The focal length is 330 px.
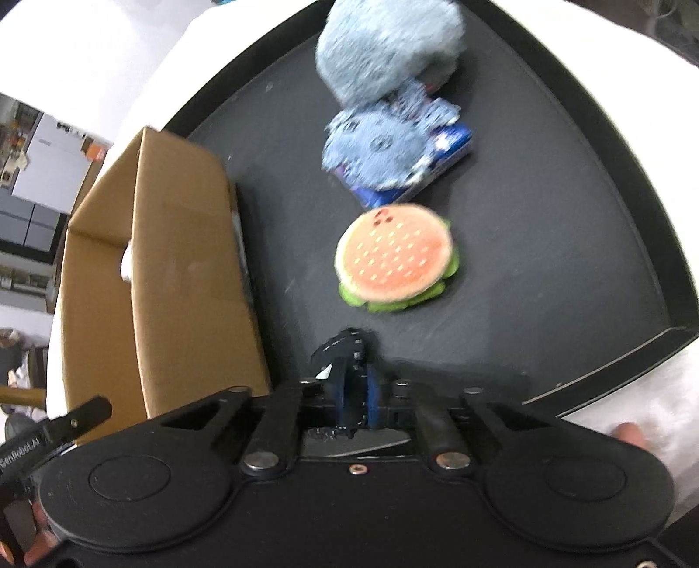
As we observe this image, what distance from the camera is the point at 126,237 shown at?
24.9cm

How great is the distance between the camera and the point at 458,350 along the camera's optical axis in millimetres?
158

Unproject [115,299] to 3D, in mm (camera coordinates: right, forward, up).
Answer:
(-226, 243, -10)

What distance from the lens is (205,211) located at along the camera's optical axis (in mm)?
188

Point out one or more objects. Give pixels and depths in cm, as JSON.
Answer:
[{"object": "blue packet", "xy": [455, 144], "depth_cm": 15.4}, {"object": "blue patterned cloth", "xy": [375, 148], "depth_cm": 14.8}, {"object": "burger plush", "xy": [395, 258], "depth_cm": 14.9}, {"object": "fluffy blue plush", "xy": [389, 43], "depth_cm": 12.9}, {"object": "tray", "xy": [567, 218], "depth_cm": 14.3}]

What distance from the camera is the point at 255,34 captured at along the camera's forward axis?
11.92 inches

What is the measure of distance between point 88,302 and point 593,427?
372 mm

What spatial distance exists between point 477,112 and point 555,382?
0.526ft

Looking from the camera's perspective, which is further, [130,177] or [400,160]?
[130,177]

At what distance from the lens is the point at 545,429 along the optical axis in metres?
0.061

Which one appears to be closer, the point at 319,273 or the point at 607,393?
the point at 607,393

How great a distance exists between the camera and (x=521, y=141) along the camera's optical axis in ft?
0.514

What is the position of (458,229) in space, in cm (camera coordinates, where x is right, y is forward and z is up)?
(5.4, 16.7, 3.2)

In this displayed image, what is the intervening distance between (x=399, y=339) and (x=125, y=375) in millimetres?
237

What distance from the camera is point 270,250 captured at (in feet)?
0.721

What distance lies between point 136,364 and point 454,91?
1.099ft

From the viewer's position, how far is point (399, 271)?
0.486ft

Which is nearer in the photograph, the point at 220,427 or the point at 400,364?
the point at 220,427
